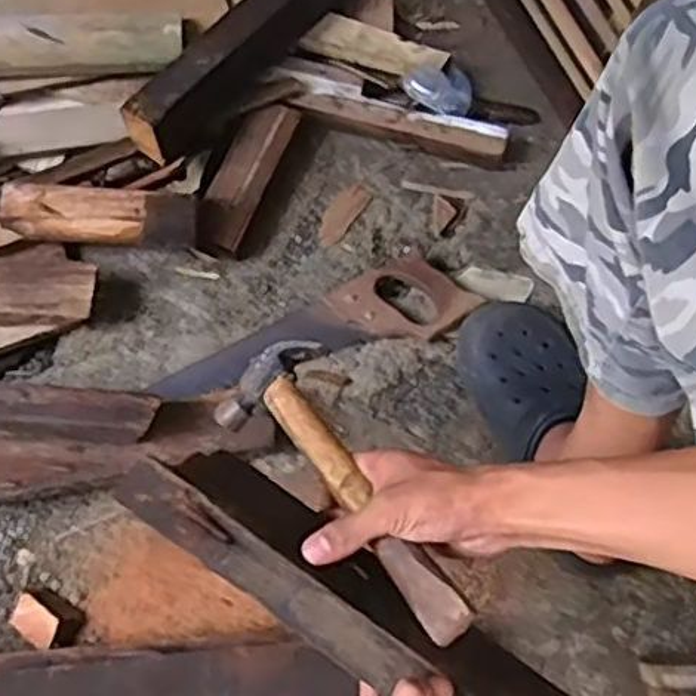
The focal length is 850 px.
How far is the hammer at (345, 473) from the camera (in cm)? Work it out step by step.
Edge pixels: (239, 379), (474, 617)
Physical size across the line of sight ~ 22.1 cm
Size in pixels = sqrt((474 - 239)**2 + (617 - 379)**2) = 334 px
Distance = focal length * physical size / size in pixels = 850 * 22.1 / 334 = 56.2 cm
